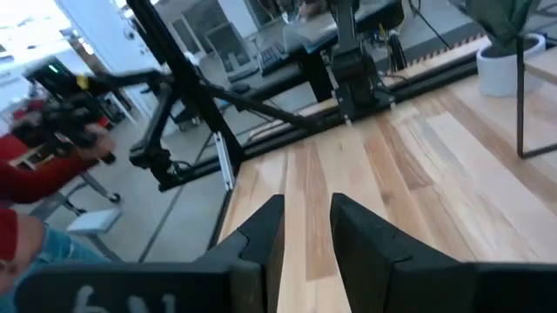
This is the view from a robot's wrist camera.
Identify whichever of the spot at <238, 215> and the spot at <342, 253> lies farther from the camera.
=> the spot at <238, 215>
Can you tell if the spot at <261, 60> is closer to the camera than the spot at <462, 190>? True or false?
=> false
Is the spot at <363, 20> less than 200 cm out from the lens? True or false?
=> true
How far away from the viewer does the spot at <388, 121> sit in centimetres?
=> 63 cm
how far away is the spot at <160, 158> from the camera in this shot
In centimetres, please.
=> 80 cm
